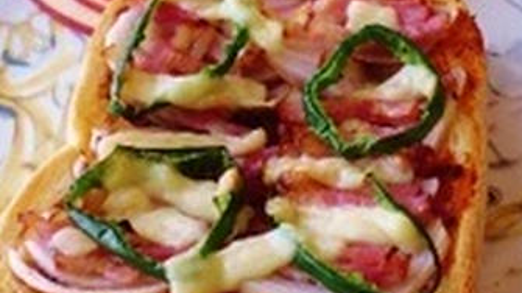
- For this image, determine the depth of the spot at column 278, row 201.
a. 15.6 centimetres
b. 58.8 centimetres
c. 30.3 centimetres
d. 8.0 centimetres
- b. 58.8 centimetres
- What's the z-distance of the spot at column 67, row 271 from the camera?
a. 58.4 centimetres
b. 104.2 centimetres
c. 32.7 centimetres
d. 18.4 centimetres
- a. 58.4 centimetres
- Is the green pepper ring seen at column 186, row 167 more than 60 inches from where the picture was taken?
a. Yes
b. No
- b. No
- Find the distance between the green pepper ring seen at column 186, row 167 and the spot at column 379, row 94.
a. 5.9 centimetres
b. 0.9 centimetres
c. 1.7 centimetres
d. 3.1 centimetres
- a. 5.9 centimetres
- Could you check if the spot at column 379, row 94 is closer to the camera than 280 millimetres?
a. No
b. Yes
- a. No
